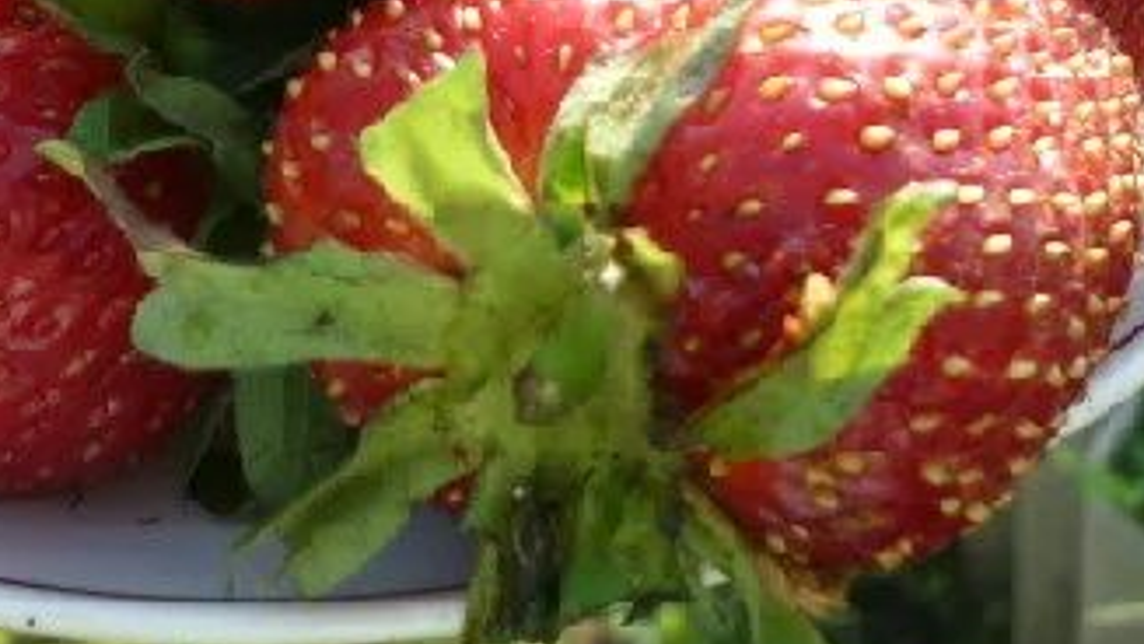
Tell me the distance from the viewpoint to the large strawberry at (690, 257). (in cm)
Approx. 36 cm

